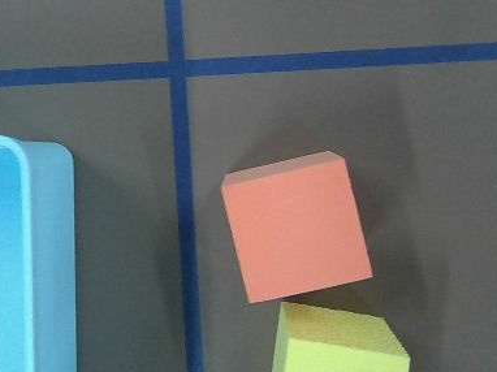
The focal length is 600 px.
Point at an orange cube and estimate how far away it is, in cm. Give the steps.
Pixel: (293, 212)
Endpoints: (234, 240), (357, 212)
Apparent size = √((357 - 234)² + (240 - 212)²) = 126 px
Actual size ≈ 6.2 cm
Distance = focal length · actual size / apparent size = 600 · 6.2 / 126 = 29.5 cm
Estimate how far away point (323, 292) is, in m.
0.359
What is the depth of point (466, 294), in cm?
35.2
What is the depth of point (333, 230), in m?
0.299
